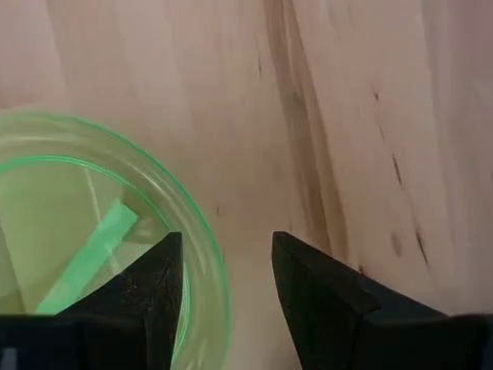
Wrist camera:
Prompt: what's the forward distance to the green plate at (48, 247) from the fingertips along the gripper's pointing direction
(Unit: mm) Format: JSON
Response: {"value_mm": 26}

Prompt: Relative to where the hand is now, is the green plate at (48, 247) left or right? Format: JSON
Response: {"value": "left"}

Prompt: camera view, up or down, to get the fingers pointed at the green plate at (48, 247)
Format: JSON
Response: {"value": "down"}

